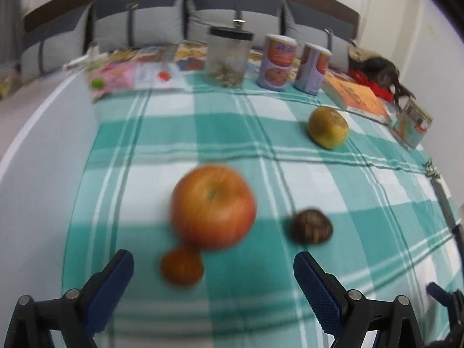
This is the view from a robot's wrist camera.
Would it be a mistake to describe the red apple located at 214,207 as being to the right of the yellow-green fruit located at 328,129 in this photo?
Yes
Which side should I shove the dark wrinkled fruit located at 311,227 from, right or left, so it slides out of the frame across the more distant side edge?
Right
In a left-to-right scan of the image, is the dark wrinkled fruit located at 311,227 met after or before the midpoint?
After
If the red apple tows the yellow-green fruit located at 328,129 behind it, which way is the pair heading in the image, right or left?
Left
